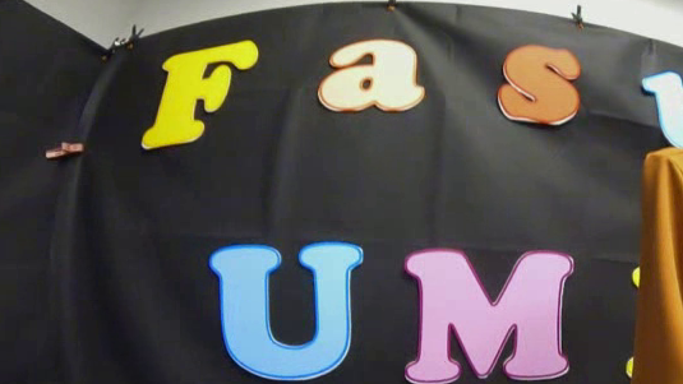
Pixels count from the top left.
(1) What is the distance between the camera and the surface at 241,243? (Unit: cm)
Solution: Approx. 88.8 cm
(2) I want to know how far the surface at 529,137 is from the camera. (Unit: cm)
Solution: Approx. 88.0 cm
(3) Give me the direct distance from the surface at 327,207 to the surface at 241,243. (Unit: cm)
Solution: Approx. 20.3 cm
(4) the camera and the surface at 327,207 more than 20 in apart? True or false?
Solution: True
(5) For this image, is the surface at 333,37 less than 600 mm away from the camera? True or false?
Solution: False
